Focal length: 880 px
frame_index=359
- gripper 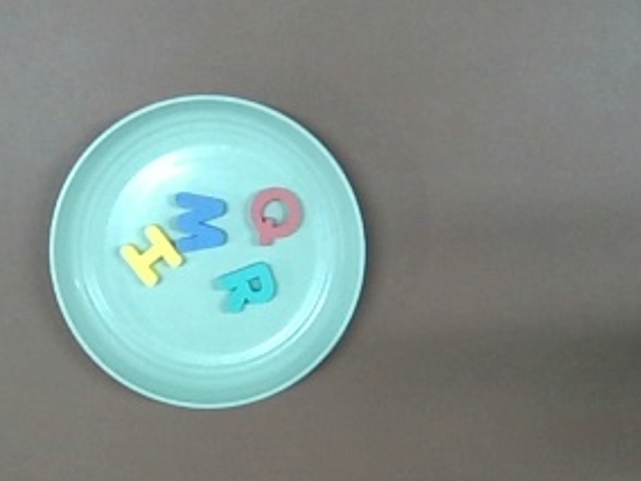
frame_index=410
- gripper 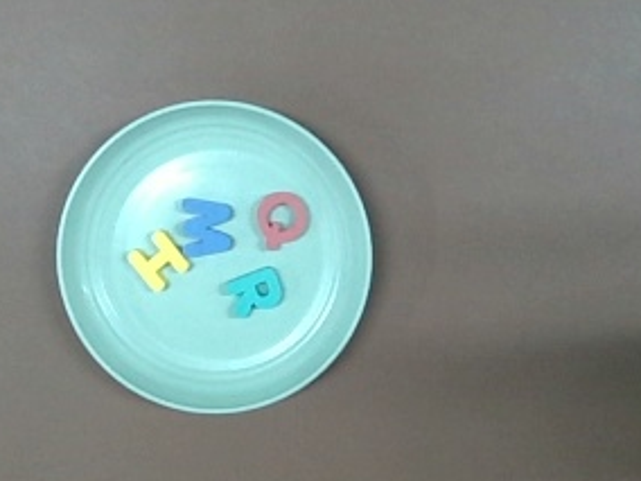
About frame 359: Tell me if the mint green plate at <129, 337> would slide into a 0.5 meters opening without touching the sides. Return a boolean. True
